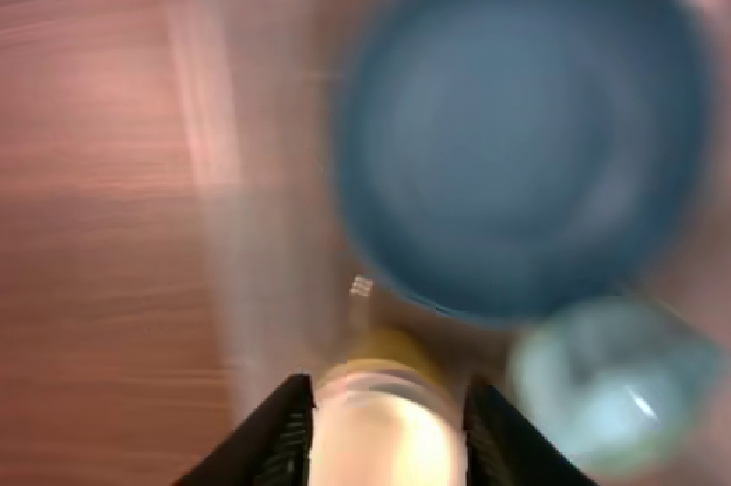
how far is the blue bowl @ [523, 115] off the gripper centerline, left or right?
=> 3 inches right
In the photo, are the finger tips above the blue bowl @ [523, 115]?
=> no
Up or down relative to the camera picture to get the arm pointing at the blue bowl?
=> up
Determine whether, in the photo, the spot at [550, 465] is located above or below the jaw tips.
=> below
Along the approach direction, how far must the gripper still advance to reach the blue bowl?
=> 9 inches
